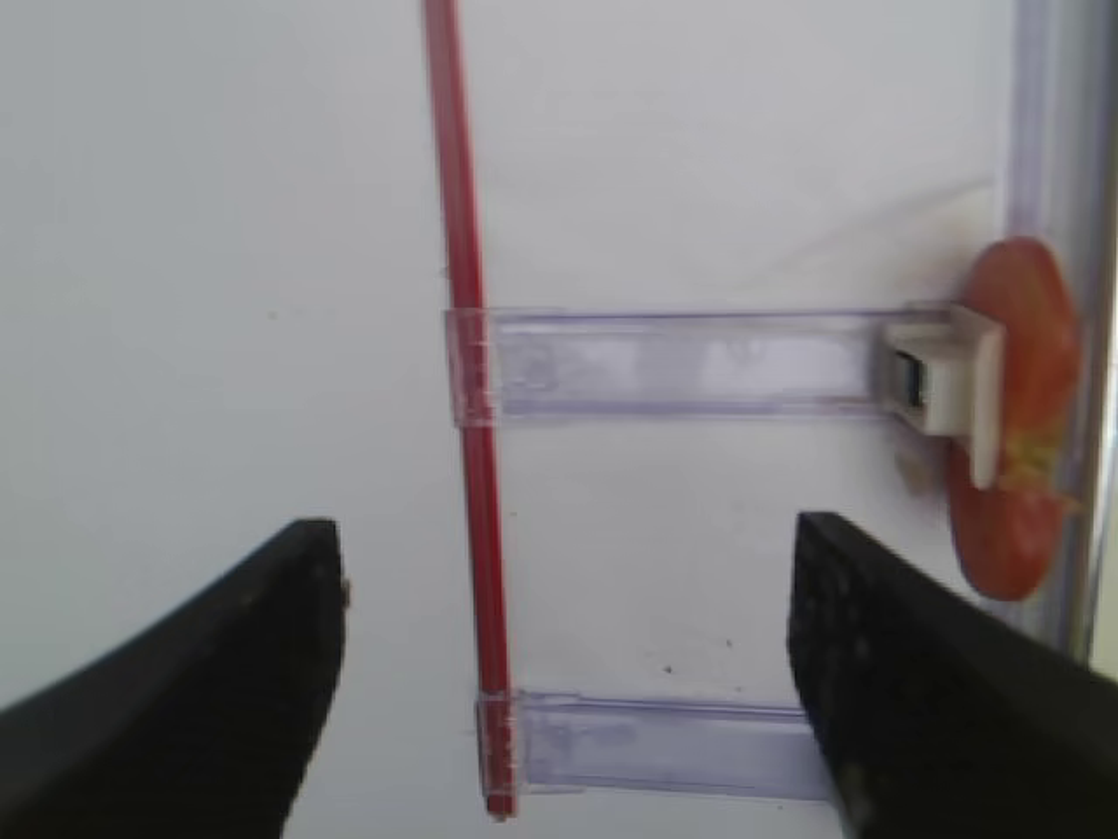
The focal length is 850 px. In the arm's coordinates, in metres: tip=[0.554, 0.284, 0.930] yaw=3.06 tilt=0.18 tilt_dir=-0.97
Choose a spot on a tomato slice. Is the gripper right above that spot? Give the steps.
Tomato slice: at (1007, 525)
Spot straight below the gripper: (615, 353)
Gap right in the picture ≈ 0.101 m
Gap up in the picture ≈ -0.031 m
Picture right, in the arm's axes = (cos(yaw), sin(yaw)) = (cos(3.06), sin(3.06)) = (-0.997, 0.082)
Picture up, in the arm's axes = (-sin(yaw), cos(yaw)) = (-0.082, -0.997)
Move = gap right · picture right + gap up · picture up = 0.101 · (-0.997, 0.082) + (-0.031) · (-0.082, -0.997) = (-0.098, 0.039) m
Goal = tip + move = (0.554, 0.284) + (-0.098, 0.039) = (0.456, 0.323) m
Distance to move = √((-0.098)² + 0.039²) = 0.105 m
Lined up (within 0.02 m)? 0.105 ≥ 0.02, so no
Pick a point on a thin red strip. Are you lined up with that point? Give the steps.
Thin red strip: at (444, 48)
Spot straight below the gripper: (615, 353)
Gap right in the picture ≈ -0.052 m
Gap up in the picture ≈ 0.092 m
Picture right, in the arm's axes = (cos(yaw), sin(yaw)) = (cos(3.06), sin(3.06)) = (-0.997, 0.082)
Picture up, in the arm's axes = (-sin(yaw), cos(yaw)) = (-0.082, -0.997)
Move = gap right · picture right + gap up · picture up = -0.052 · (-0.997, 0.082) + 0.092 · (-0.082, -0.997) = (0.044, -0.096) m
Goal = tip + move = (0.554, 0.284) + (0.044, -0.096) = (0.598, 0.188) m
Distance to move = √(0.044² + (-0.096)²) = 0.106 m
Lined up (within 0.02 m)? 0.106 ≥ 0.02, so no
